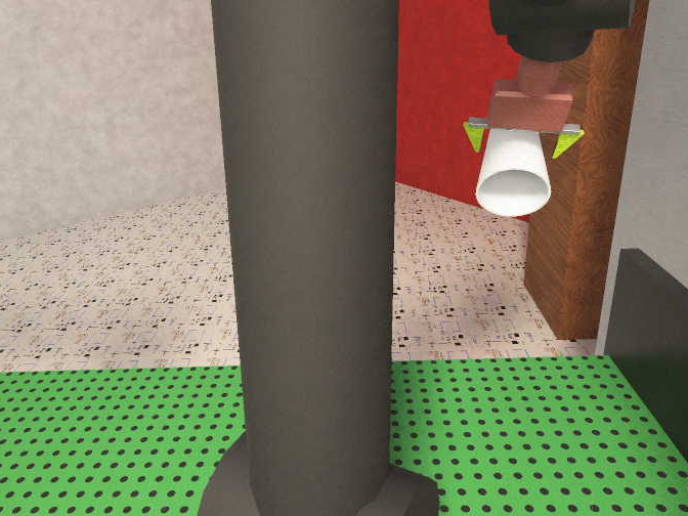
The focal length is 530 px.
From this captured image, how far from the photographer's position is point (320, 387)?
9.99 inches

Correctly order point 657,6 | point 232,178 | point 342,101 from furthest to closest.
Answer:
point 657,6
point 232,178
point 342,101

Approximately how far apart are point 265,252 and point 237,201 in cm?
2.7

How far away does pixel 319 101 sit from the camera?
8.37 inches

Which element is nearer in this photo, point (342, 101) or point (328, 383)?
point (342, 101)

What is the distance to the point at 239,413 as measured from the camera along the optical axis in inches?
24.08

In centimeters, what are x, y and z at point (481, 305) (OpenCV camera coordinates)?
(50.9, 17.7, 200.6)

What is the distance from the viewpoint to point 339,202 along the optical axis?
227 mm

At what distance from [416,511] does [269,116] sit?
9.05 inches

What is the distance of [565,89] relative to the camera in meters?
0.607

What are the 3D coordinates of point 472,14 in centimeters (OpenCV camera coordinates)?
(62.9, -119.6, 265.5)

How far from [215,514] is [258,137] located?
222mm

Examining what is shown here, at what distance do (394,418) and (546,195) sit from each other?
1.088 ft

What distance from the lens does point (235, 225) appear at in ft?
0.812

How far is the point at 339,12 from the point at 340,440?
19.5cm

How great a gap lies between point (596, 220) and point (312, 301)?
1.560 metres

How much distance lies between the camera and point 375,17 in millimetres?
214

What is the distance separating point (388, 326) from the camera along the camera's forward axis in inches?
10.75

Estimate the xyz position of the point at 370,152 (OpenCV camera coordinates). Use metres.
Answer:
(0.011, -0.045, 0.229)

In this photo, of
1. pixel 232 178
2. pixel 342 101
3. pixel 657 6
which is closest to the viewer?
pixel 342 101

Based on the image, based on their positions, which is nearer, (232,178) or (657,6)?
(232,178)

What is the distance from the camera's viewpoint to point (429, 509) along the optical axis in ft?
1.080

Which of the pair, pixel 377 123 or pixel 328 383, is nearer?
pixel 377 123
